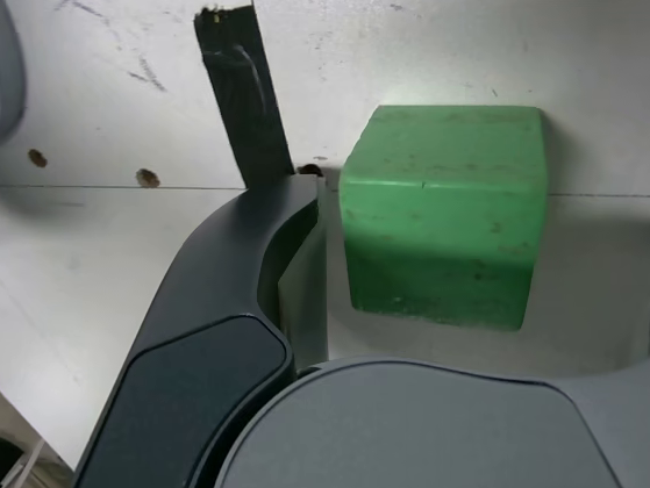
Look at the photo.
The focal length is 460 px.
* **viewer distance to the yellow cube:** no yellow cube in view
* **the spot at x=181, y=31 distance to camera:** 120 mm
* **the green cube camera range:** 85 mm
